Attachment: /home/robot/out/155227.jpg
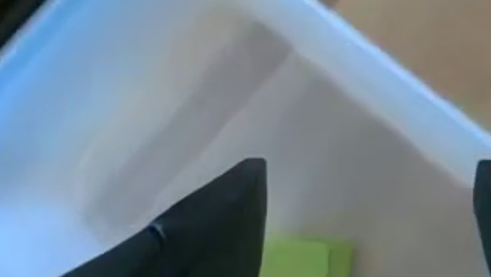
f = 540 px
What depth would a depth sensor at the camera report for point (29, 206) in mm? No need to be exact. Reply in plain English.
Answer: The depth is 228 millimetres.
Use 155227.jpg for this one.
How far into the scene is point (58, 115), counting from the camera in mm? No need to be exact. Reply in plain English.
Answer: Close to 219 millimetres.
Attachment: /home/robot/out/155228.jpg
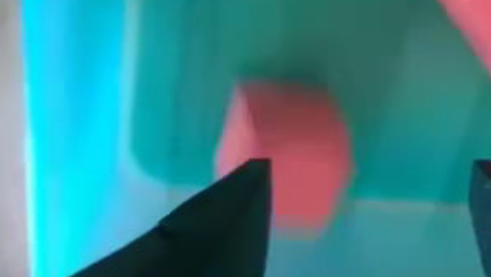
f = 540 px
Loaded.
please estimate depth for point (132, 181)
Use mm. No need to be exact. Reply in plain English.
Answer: 180 millimetres or so.
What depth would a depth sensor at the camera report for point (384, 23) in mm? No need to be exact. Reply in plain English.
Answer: I'd say 157 millimetres.
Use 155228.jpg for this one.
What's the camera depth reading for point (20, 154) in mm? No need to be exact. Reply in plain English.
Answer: Somewhere near 179 millimetres.
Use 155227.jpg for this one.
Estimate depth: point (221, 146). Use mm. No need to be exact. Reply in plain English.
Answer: About 229 millimetres.
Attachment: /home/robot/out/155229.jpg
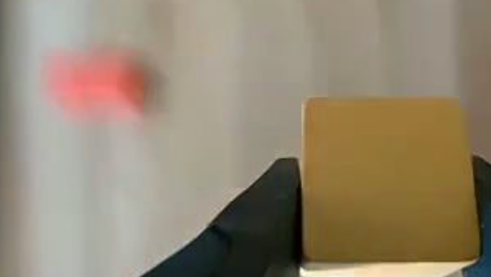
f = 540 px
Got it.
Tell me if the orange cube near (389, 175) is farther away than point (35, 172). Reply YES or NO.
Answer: NO
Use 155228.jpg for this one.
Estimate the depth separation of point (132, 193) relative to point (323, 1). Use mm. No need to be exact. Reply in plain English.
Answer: Around 26 millimetres, I think.
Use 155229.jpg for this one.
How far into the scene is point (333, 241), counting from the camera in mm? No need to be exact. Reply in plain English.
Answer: Roughly 87 millimetres from the viewpoint.
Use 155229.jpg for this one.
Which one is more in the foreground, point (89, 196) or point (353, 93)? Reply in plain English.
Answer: point (353, 93)
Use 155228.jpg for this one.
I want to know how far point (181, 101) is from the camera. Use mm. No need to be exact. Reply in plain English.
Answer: It's roughly 168 millimetres from the lens.
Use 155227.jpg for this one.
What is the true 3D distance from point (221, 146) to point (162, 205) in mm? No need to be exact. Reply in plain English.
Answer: approx 35 millimetres
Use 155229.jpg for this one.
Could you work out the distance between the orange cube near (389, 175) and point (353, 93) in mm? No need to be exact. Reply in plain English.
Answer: My estimate is 223 millimetres.
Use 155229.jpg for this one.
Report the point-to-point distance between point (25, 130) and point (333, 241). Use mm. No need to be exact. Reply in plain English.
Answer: Straight line: 346 millimetres.
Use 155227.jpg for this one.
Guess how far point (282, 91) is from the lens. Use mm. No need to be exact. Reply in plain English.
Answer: Approximately 224 millimetres.
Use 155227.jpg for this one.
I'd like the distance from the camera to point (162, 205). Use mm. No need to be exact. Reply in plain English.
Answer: About 232 millimetres from the camera.
